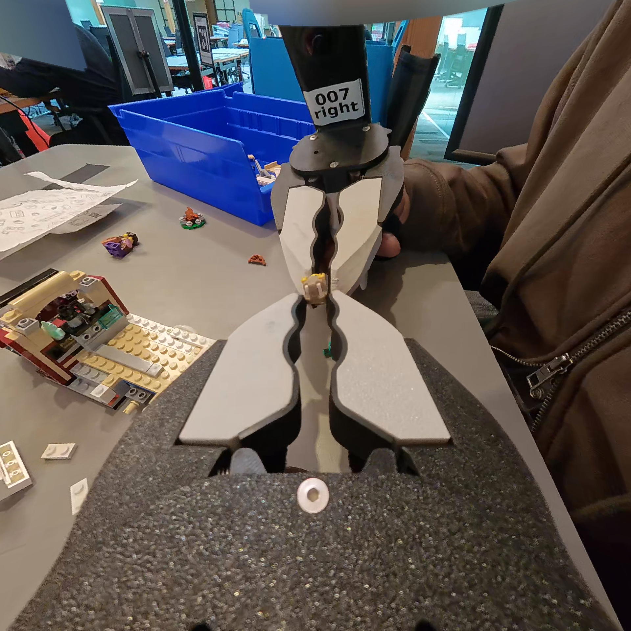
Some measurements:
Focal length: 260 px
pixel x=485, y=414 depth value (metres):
0.069
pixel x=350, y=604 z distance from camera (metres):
0.038
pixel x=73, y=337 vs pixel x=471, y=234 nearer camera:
pixel x=73, y=337
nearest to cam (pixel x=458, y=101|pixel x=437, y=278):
pixel x=437, y=278
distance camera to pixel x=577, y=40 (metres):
0.455
